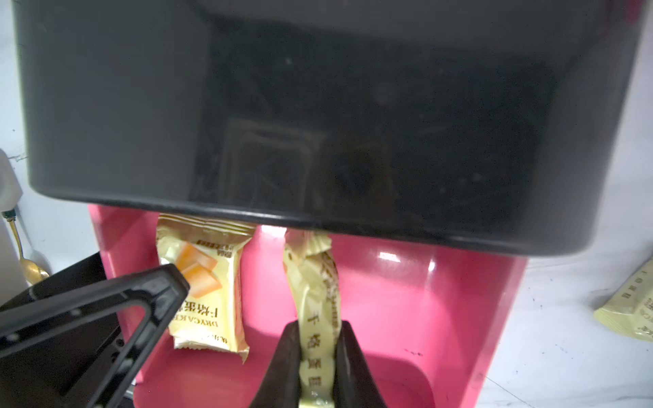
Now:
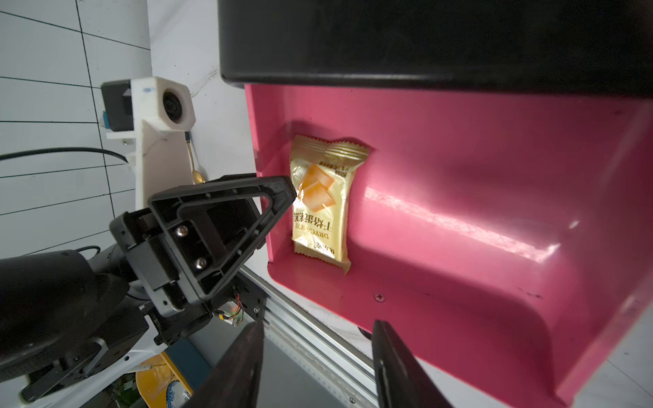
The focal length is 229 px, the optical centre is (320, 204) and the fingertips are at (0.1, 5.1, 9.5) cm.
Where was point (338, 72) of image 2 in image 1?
[196, 207]
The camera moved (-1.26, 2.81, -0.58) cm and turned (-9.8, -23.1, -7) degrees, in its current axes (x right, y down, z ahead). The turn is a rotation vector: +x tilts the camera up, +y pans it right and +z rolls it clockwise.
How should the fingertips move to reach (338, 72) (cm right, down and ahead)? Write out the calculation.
Match in image 1: (196, 207)
Lens distortion: small, but non-square pixels can throw off triangulation
Depth ~ 7.8 cm
Right of the camera ~ 0.6 cm
Down from the camera ~ -4.2 cm
Offset = (right, down, depth) - fingertips = (0.6, -4.2, 7.8) - (0.1, 5.1, 9.5) = (0.5, -9.3, -1.7) cm
Between the fingers? no
